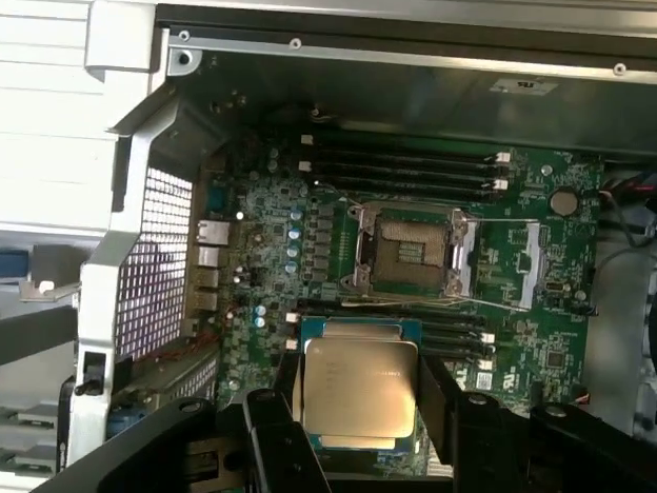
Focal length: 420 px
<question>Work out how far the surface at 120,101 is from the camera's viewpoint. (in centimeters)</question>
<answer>18.9 cm</answer>
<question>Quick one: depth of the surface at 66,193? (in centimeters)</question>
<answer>36.2 cm</answer>
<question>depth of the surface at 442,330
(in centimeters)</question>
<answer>32.7 cm</answer>
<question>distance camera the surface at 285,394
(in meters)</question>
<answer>0.109 m</answer>
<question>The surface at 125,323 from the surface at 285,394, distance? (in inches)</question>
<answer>5.1 in</answer>
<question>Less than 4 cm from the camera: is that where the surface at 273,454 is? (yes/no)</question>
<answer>no</answer>
